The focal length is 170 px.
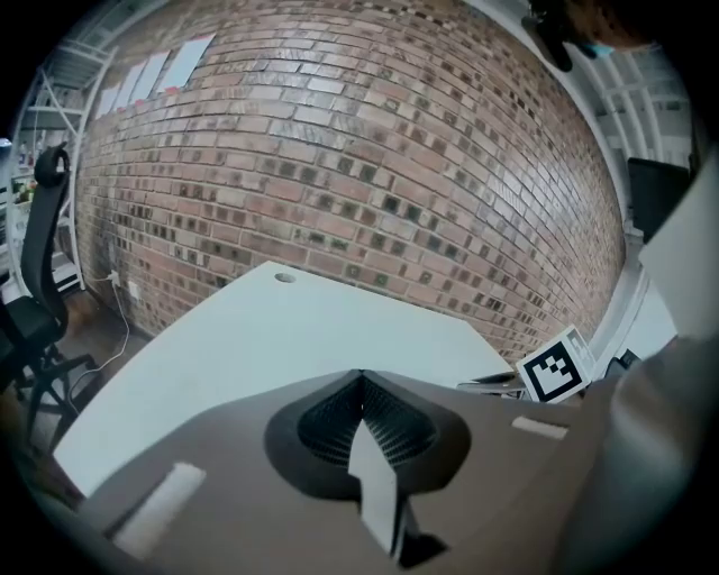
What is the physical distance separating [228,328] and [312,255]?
0.352m

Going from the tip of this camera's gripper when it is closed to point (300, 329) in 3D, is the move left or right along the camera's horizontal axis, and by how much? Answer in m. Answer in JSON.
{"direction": "left", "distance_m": 0.109}

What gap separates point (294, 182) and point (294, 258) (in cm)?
23.5

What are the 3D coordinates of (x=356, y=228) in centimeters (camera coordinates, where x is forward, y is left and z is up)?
(50.4, 0.5, 17.7)

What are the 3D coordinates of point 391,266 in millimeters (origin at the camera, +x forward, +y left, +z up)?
(556, -111, 65)

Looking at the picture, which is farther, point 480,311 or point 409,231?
point 480,311

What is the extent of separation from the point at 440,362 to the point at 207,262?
0.791m

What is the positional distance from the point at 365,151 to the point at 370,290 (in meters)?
0.442

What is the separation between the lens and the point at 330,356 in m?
0.252

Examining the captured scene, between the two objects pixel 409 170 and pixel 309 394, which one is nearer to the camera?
pixel 309 394

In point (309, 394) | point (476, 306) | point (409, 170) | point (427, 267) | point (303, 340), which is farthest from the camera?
point (476, 306)

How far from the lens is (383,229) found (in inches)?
20.07

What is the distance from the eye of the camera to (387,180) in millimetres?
455

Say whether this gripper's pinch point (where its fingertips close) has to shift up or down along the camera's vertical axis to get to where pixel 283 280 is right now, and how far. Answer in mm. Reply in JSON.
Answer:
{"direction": "up", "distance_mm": 69}

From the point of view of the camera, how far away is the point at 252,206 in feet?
1.474

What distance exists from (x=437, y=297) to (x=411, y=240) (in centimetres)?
24.5

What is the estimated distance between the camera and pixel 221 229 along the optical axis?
0.462 meters

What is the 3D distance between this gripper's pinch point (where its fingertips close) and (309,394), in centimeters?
4.8

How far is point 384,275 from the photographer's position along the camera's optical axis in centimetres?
56.7

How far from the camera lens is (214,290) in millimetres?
535

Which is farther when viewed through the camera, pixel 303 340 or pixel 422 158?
pixel 422 158

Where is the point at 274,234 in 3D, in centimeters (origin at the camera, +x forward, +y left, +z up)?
(48.9, 26.2, 16.4)

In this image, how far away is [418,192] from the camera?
0.472 meters

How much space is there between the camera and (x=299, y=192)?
451 millimetres

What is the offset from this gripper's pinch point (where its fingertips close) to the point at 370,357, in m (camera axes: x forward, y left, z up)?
(0.170, -0.013, -0.071)

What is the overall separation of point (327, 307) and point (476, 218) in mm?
585

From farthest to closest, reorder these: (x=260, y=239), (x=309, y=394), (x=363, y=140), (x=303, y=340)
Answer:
(x=260, y=239)
(x=363, y=140)
(x=303, y=340)
(x=309, y=394)
